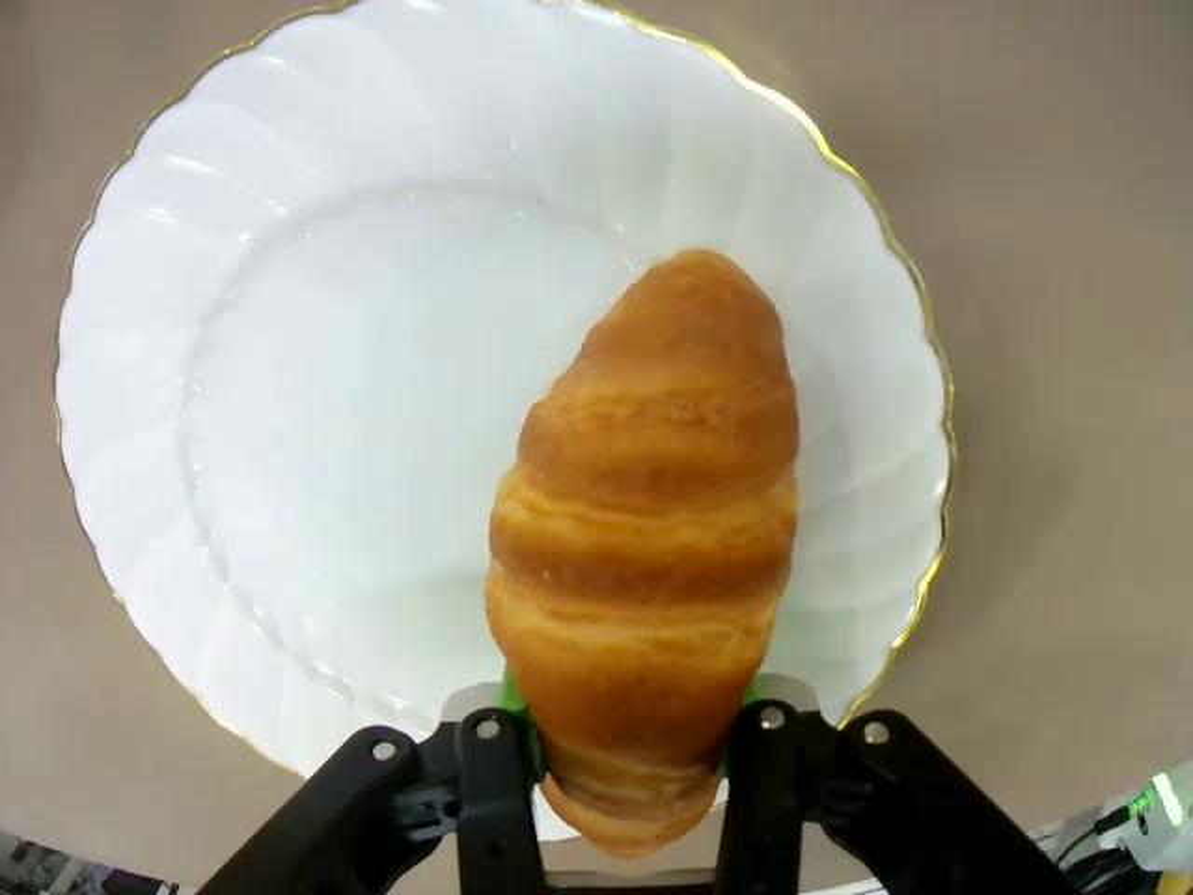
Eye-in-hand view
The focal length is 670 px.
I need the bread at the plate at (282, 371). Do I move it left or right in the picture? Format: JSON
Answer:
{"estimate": "left"}
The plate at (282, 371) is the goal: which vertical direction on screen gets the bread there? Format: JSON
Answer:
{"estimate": "up"}
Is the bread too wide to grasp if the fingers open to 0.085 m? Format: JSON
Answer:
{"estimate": false}
